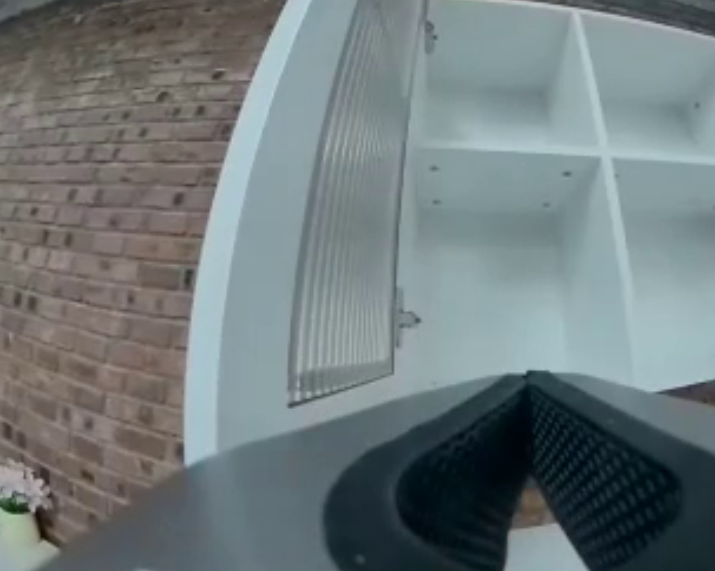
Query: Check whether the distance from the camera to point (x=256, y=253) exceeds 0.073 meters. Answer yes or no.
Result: Yes
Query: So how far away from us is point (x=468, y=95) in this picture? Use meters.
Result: 0.659 meters
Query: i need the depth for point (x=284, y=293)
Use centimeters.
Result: 16.1 centimeters
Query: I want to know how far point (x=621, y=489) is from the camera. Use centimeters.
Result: 6.6 centimeters
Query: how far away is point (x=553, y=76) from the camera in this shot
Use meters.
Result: 0.557 meters
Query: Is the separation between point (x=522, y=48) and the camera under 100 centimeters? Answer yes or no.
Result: Yes
